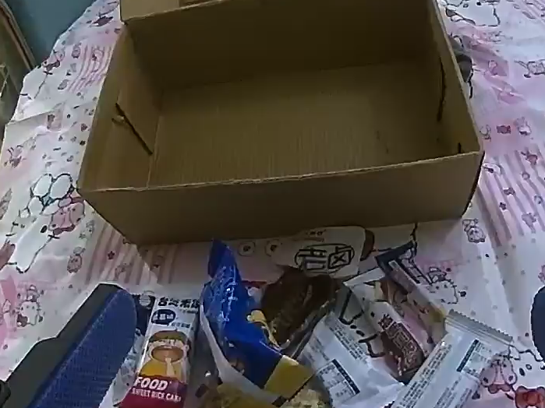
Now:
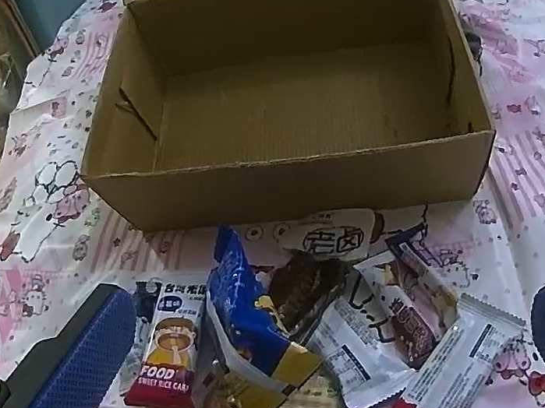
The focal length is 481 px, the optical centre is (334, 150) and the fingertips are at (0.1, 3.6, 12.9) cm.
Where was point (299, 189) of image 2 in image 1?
[292, 206]
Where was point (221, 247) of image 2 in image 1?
[215, 262]
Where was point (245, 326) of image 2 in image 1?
[238, 339]
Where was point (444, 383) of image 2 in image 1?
[432, 396]
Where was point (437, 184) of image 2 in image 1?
[426, 203]
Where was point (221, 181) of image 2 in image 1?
[215, 197]
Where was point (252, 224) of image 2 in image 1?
[245, 240]
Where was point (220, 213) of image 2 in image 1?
[213, 229]
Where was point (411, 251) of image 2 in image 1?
[400, 268]
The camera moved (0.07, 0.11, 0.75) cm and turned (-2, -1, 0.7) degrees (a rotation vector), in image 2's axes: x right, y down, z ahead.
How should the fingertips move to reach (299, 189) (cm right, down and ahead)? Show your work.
Match in image 1: (292, 206)
Lens distortion: small
With the camera's turn undone = (292, 206) rotated by (2, 1, -0.7) degrees = (301, 189)
Shift in x = 301 − 299 = 2 px, too small to triangulate
Depth ≈ 33.1 cm
Right of the camera = (x − centre x) × depth / focal length = (299 − 334) × 33.1 / 481 = -2.4 cm
Down from the camera = (y − centre y) × depth / focal length = (189 − 150) × 33.1 / 481 = 2.7 cm
From the fingertips = (right, down, depth) − fingertips = (-2.4, 2.7, 33.1) − (0.1, 3.6, 12.9) = (-2.5, -0.9, 20.2) cm
Is that point where the fingertips would close? no
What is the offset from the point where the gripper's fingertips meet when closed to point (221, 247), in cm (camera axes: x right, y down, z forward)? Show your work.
Match in image 1: (215, 262)
Lens distortion: small
With the camera's turn undone = (215, 262) rotated by (2, 1, -0.7) degrees = (226, 245)
Shift in x = 226 − 221 = 5 px, too small to triangulate
Depth ≈ 28.8 cm
Right of the camera ≈ -7.0 cm
Down from the camera ≈ 6.0 cm
From the fingertips = (right, down, depth) − fingertips = (-7.0, 6.0, 28.8) − (0.1, 3.6, 12.9) = (-7.1, 2.4, 15.9) cm
Is that point where the fingertips would close? no
